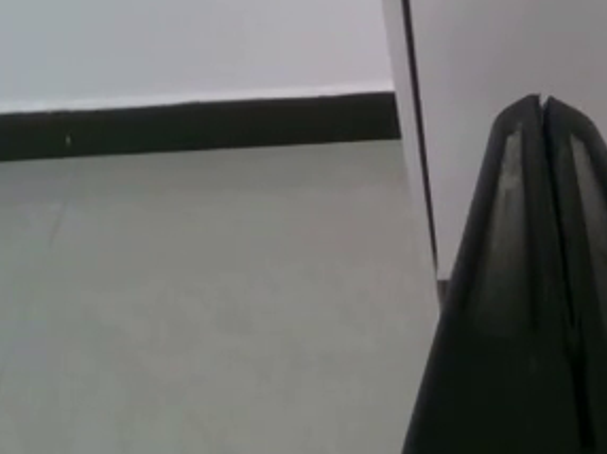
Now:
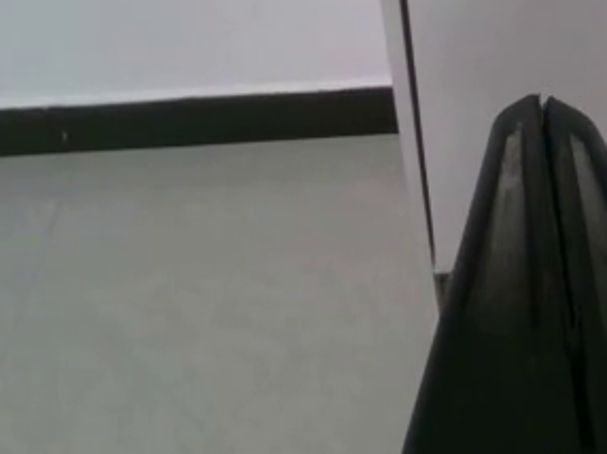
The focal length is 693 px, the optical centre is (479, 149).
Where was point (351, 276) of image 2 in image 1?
[353, 281]
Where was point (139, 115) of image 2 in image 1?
[142, 119]
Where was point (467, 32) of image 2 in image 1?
[470, 35]
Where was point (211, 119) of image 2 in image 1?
[214, 124]
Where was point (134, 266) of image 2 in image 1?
[137, 270]
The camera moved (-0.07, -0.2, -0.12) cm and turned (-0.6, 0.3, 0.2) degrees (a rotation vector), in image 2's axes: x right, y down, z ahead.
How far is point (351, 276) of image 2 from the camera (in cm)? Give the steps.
Match in image 1: (353, 281)
Lens distortion: small
Without the rotation = (353, 281) rotated by (0.6, -0.3, -0.2) degrees = (350, 274)
Disparity in y = 274 - 276 = -2 px, too small to triangulate
Depth ~ 71.6 cm
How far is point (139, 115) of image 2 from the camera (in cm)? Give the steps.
Match in image 1: (142, 119)
Lens distortion: small
Without the rotation = (142, 119) rotated by (0.6, -0.3, -0.2) degrees = (137, 113)
Disparity in x = 137 - 139 = -2 px, too small to triangulate
Depth ~ 75.6 cm
